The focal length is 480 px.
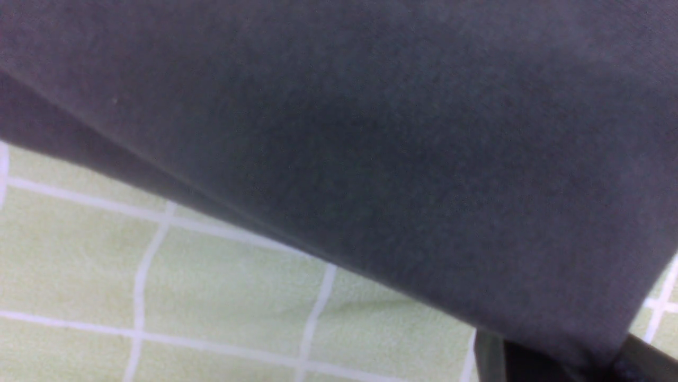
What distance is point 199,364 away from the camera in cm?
14.4

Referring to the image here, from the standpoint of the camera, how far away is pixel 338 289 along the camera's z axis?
13.4 cm

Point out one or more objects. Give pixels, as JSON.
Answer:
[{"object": "shirt", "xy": [371, 132]}, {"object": "tablecloth", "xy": [79, 265]}]
